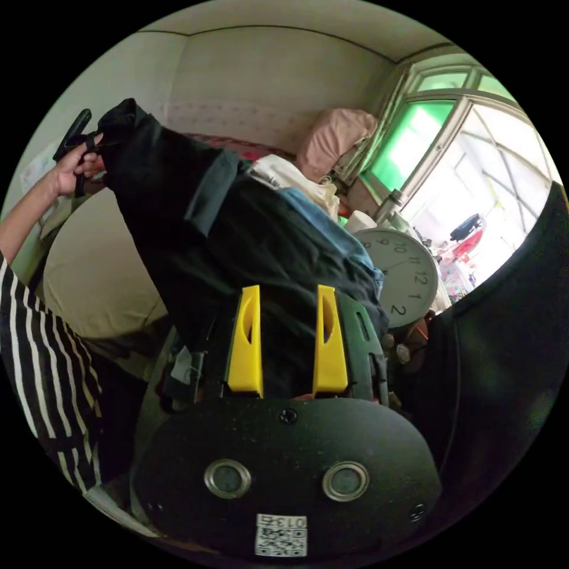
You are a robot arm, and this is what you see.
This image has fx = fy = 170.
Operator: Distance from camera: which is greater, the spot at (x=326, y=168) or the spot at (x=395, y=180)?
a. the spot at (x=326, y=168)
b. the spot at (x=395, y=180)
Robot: a
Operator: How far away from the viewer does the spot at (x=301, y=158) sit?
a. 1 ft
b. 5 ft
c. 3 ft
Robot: b
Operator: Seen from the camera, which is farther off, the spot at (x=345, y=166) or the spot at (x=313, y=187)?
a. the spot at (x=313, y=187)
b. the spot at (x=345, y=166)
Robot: b
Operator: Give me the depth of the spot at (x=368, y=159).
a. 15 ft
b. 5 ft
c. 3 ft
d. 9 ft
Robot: b
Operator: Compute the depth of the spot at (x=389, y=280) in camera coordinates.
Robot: 2 ft
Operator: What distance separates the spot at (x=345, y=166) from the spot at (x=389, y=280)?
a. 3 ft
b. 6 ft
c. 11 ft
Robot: b
